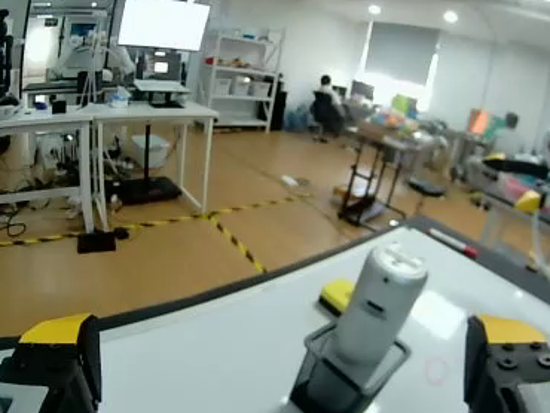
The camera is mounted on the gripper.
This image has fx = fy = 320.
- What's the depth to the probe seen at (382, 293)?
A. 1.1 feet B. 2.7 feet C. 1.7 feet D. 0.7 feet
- D
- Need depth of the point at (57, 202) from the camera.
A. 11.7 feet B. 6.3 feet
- B
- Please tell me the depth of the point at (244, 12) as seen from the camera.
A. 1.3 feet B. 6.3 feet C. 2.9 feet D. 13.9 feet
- D
